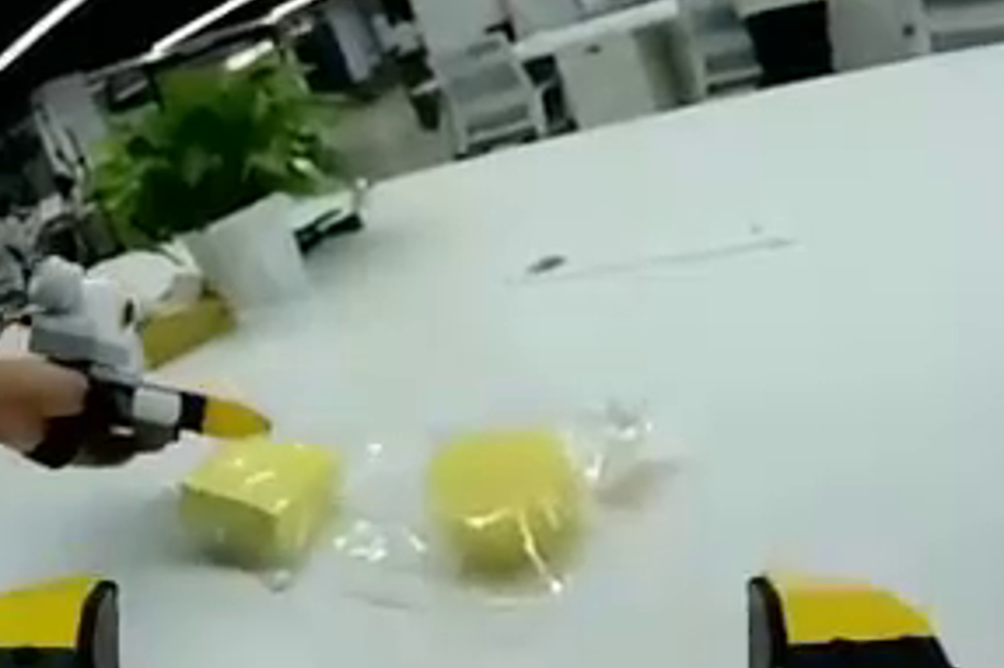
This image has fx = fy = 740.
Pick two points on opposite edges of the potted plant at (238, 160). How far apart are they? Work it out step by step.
Real span ≈ 27.4 cm
Opposite edges: (185, 247), (293, 71)
Span in the image = sqrt((293 - 185)^2 + (247 - 71)^2) = 206 px
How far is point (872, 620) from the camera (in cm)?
7.7
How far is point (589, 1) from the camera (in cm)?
548.7
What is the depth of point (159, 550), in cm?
47.6
